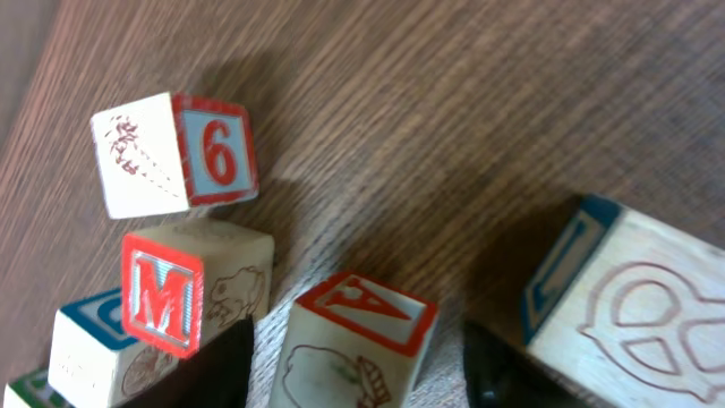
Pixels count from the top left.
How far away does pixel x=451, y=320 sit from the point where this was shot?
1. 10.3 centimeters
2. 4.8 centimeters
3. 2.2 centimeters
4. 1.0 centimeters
1.
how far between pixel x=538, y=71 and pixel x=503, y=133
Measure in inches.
0.6 inches
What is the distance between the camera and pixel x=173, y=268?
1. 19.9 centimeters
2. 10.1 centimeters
2.
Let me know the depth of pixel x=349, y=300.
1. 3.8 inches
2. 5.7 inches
1.
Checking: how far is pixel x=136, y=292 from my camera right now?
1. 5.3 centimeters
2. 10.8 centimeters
2.
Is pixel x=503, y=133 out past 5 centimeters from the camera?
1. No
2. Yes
2.
